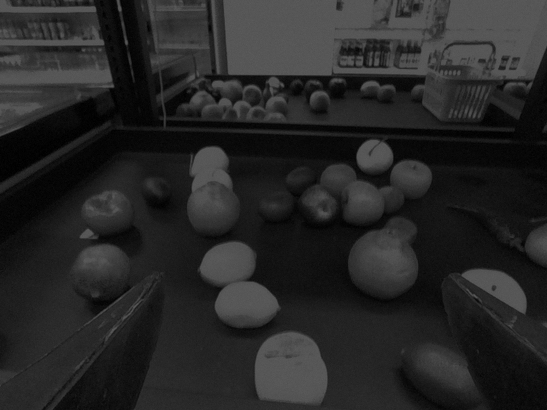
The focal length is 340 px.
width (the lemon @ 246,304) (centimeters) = 9
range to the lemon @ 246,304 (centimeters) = 45
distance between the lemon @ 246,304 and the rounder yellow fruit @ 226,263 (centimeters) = 9
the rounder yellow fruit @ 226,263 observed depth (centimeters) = 51
